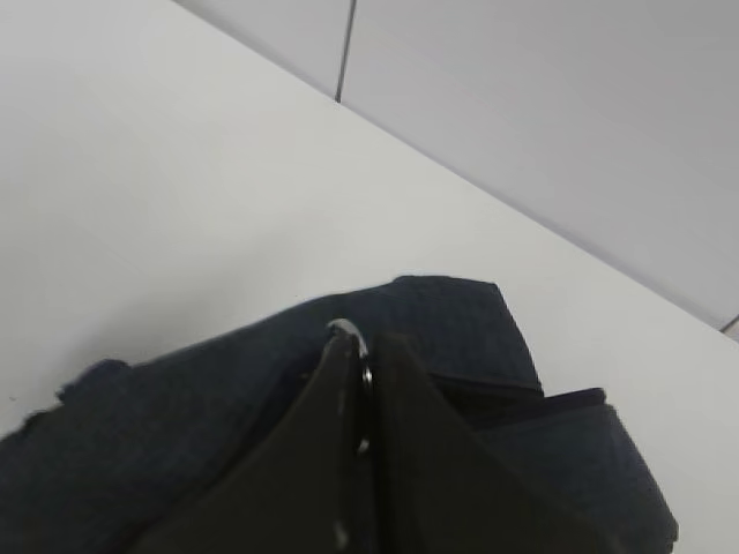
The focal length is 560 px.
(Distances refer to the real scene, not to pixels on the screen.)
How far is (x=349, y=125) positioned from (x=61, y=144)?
0.271 m

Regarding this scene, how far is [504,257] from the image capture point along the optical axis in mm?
505

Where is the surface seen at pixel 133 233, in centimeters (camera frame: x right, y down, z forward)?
(-19.4, -1.8, 46.4)

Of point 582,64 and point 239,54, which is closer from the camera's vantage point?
point 582,64

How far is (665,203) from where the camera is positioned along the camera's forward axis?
470 mm

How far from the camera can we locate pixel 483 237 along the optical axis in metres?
0.519

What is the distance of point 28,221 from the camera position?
1.500 feet

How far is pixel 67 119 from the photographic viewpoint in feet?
1.766

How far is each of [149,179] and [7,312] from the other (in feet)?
0.521

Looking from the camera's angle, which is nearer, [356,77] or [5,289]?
[5,289]

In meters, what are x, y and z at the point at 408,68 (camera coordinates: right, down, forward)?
(0.034, -0.178, 0.539)

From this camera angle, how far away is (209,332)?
41.5 cm

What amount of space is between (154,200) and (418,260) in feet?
0.767

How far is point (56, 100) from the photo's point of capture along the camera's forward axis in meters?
0.551

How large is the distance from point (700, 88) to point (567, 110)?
0.098m

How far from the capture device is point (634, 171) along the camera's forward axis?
46.9cm

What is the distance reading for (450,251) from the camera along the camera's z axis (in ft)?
1.643

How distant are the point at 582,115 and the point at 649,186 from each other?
8.0cm

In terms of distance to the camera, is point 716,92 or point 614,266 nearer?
point 716,92

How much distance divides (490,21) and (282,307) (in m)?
0.284

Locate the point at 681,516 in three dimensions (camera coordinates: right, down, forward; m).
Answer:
(0.203, 0.171, 0.373)
